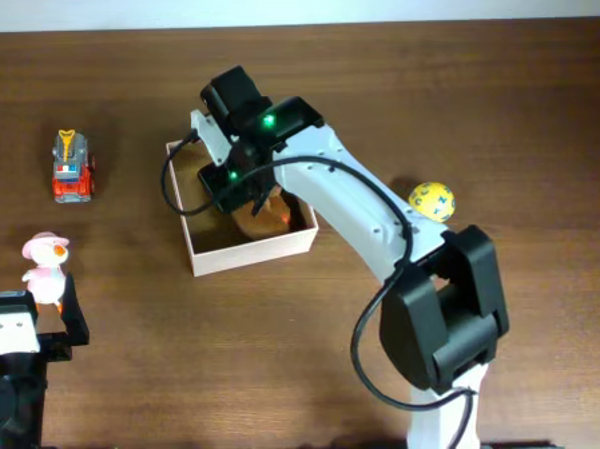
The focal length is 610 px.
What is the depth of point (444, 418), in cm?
58.1
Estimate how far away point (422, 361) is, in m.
0.49
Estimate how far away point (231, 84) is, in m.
0.68
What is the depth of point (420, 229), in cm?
50.5
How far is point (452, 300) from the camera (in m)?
0.52
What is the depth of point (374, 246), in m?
0.51
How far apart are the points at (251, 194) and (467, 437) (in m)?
0.36
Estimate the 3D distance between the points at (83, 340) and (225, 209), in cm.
23.7
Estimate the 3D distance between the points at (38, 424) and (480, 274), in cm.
47.5
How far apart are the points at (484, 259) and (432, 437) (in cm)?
24.2
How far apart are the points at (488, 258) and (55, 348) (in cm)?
47.4
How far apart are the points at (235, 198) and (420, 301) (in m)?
0.34
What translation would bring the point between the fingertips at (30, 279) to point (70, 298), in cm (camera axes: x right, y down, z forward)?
6.0, 1.7, -4.2
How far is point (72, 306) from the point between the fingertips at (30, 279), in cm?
8.9
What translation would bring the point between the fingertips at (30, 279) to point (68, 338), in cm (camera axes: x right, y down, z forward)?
5.6, 6.8, -2.9
